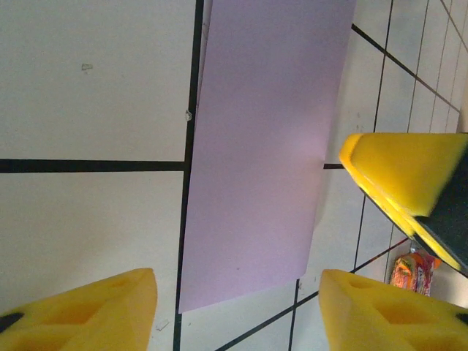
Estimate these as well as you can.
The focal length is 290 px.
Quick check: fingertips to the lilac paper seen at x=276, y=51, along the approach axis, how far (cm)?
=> 9.7 cm
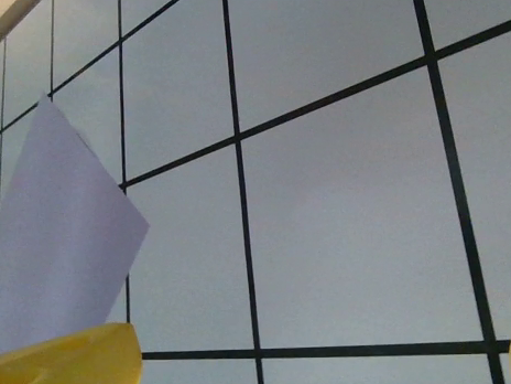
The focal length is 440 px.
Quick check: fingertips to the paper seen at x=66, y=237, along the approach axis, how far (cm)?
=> 18.6 cm
